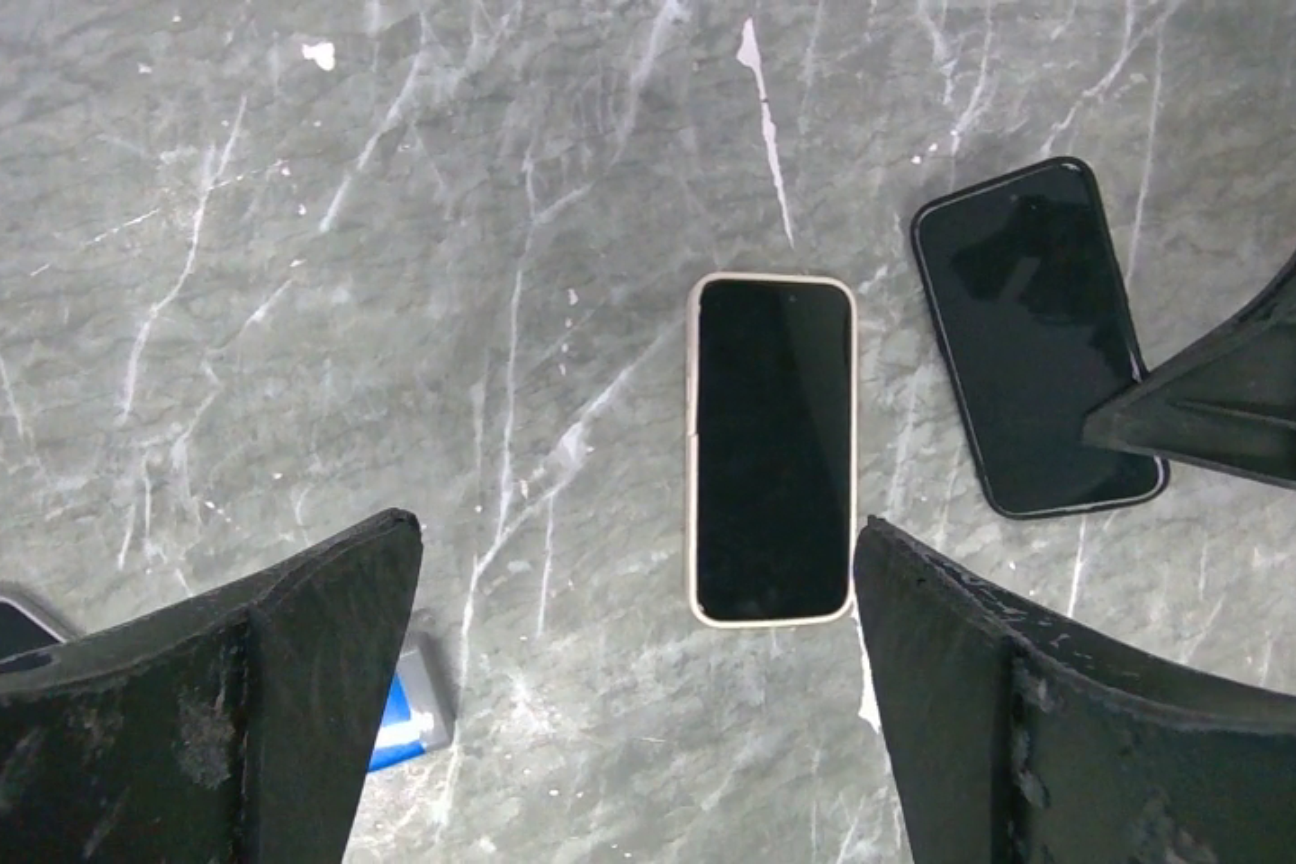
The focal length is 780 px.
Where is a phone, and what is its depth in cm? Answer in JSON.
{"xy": [771, 323], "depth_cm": 33.4}
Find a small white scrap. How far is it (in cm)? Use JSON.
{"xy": [315, 49], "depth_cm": 30.4}
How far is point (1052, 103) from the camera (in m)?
0.38
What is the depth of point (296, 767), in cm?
10.0
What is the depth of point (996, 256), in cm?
35.3
